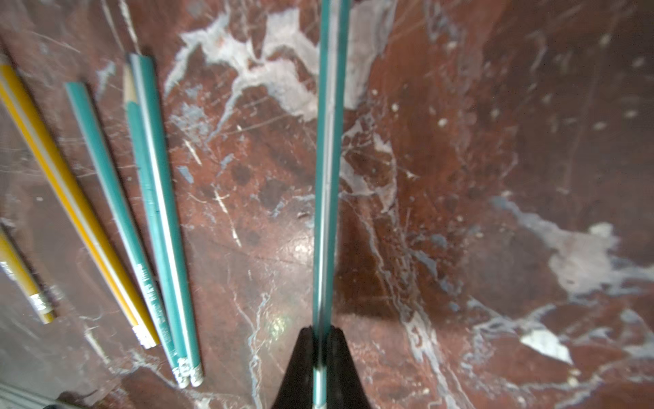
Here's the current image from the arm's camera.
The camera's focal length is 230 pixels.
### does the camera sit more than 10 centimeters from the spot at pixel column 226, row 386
yes

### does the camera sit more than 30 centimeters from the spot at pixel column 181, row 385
no

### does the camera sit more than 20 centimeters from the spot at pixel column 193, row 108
no

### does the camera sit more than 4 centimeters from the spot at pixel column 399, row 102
yes

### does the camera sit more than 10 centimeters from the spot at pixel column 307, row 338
no

